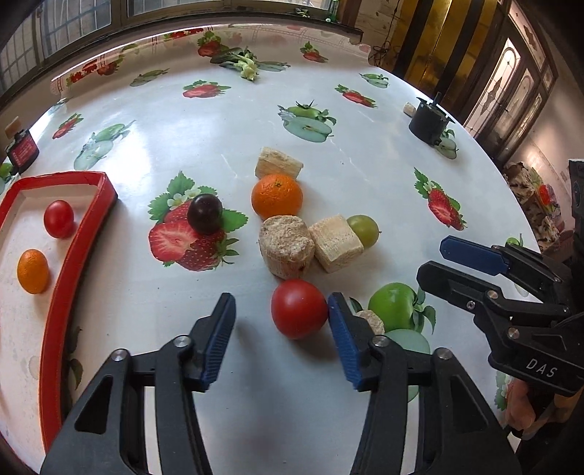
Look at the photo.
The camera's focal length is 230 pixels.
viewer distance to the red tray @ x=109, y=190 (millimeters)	138
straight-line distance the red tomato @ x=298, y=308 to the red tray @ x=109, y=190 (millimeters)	166
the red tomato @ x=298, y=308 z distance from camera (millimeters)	111
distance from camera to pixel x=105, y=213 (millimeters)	139
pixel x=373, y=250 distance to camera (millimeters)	168
